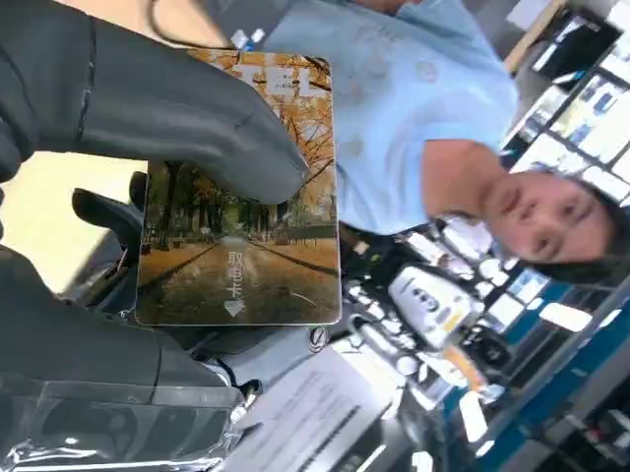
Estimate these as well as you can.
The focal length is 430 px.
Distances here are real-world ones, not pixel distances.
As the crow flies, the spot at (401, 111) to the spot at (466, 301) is 1.337 m.
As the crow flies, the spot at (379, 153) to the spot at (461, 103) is 0.164 m.
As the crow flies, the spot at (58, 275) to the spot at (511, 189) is 0.713 m.
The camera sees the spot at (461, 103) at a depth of 0.760 m.
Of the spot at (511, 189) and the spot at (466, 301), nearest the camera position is the spot at (511, 189).
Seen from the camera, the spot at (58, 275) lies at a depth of 0.568 m.
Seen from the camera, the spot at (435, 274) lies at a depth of 1.939 m.
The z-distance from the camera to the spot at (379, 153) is 0.783 m.
